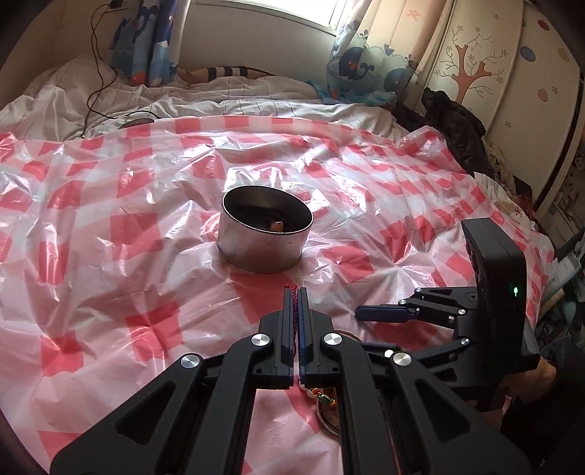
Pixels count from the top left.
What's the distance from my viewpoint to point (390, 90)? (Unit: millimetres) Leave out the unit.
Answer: 1071
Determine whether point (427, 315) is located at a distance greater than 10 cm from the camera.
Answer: Yes
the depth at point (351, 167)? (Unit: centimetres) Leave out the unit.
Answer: 49.2
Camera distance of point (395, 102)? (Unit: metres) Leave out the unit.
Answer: 1.033
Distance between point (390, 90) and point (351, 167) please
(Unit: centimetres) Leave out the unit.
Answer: 106.0
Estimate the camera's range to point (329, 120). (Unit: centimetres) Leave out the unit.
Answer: 68.3
